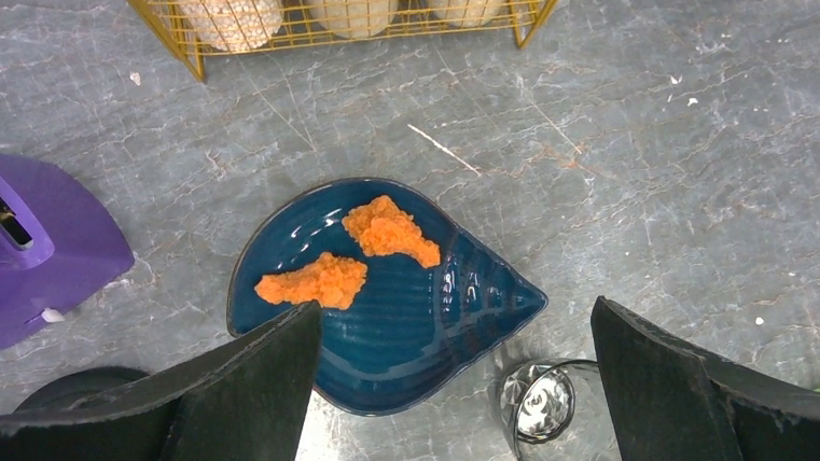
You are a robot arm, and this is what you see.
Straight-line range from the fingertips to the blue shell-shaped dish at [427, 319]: 0.193 meters.
